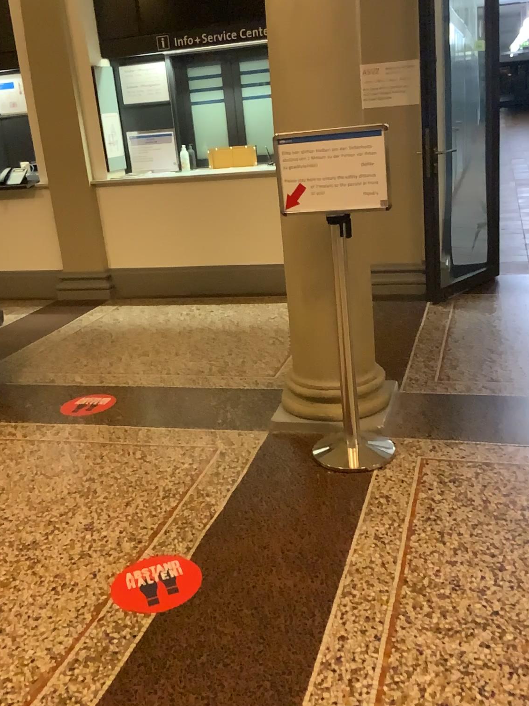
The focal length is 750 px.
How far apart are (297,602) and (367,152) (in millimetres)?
1602

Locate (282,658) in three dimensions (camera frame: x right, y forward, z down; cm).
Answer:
(5, 210, 84)

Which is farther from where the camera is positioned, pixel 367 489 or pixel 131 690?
pixel 367 489

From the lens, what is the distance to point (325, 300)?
3301 mm

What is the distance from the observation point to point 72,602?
2425 mm

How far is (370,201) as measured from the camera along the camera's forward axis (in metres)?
2.82

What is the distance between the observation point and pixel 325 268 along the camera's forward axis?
10.7ft

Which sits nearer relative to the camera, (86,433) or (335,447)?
(335,447)

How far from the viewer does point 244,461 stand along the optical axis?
326 centimetres

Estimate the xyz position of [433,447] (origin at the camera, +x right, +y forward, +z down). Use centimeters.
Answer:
(72, 320, 40)

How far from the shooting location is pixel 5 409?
4108mm

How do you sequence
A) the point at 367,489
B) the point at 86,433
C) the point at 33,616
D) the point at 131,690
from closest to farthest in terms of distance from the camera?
the point at 131,690 < the point at 33,616 < the point at 367,489 < the point at 86,433

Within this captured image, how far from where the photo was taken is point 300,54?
3.01 meters

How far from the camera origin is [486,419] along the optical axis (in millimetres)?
3425

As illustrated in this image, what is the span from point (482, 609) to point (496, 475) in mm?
813

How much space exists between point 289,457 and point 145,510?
0.67 meters

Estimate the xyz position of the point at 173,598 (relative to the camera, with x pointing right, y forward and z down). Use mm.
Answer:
(-283, 2378, 766)

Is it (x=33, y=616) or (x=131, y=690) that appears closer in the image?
(x=131, y=690)

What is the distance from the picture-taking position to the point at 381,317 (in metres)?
4.94

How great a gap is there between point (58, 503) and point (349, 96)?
6.72ft

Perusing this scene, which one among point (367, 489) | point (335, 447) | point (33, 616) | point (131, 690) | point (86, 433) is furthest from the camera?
point (86, 433)

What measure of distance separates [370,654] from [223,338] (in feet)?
9.83

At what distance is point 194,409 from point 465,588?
1882mm
